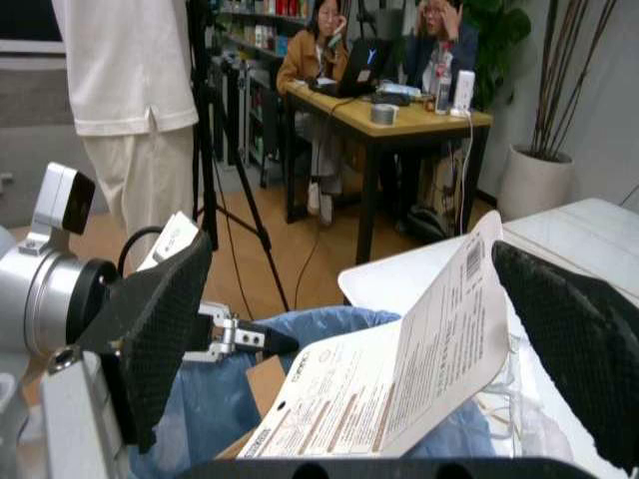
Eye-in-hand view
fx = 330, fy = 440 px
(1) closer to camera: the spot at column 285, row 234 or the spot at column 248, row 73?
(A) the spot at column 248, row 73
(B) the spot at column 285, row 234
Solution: (B) the spot at column 285, row 234
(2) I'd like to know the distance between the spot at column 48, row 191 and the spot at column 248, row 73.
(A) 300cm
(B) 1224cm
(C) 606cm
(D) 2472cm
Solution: (A) 300cm
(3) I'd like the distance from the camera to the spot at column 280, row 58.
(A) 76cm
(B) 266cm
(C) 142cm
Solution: (B) 266cm
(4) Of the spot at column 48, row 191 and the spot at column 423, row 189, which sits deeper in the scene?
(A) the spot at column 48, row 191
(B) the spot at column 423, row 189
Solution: (B) the spot at column 423, row 189
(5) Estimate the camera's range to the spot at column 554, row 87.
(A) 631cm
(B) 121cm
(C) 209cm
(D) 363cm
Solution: (C) 209cm
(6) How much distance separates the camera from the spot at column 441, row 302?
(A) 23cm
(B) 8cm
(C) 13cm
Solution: (A) 23cm
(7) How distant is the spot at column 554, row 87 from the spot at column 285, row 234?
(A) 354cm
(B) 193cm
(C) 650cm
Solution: (B) 193cm
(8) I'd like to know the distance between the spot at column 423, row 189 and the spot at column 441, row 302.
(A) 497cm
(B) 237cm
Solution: (B) 237cm
